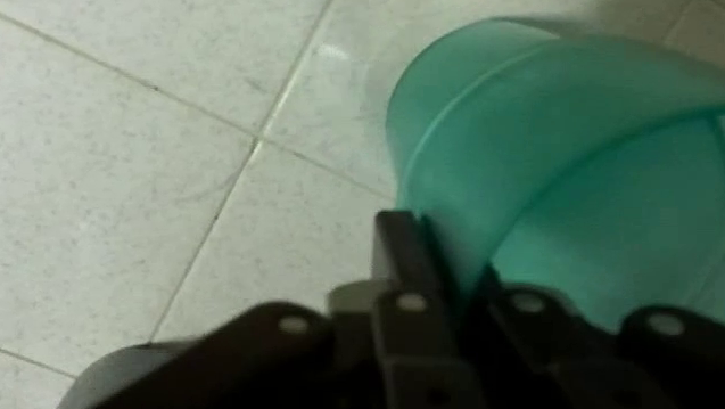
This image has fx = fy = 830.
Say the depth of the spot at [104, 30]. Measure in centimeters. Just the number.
25.1

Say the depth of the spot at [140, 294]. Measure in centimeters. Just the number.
28.6

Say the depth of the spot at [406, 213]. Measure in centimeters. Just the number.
16.7

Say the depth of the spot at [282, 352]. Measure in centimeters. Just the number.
11.3

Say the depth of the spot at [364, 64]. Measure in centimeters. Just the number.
27.4

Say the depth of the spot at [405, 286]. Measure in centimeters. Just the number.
13.7

